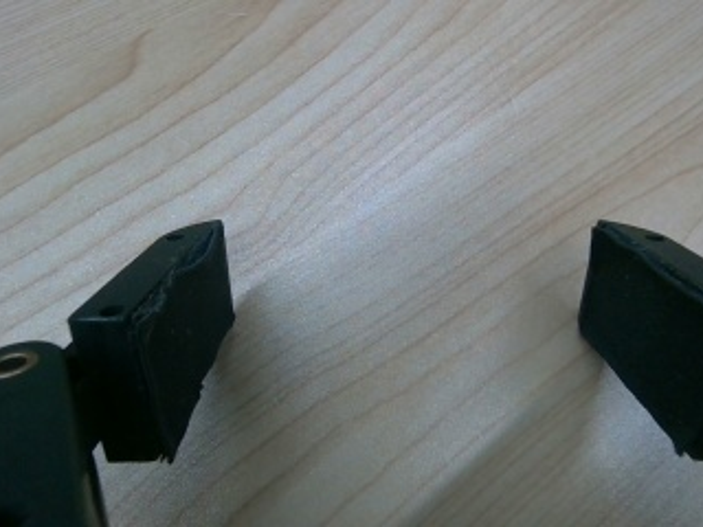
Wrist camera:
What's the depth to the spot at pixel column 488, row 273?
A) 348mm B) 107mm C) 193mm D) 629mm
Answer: B
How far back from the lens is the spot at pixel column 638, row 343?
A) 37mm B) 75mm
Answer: B
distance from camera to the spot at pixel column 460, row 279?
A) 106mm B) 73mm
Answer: A
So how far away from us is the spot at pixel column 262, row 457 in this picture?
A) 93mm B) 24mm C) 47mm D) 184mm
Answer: A
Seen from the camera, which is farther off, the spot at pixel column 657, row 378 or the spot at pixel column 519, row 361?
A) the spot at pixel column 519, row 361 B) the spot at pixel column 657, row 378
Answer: A
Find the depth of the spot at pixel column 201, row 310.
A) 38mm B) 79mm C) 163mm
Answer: B
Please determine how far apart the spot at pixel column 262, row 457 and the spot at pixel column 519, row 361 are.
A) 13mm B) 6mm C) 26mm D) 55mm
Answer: D
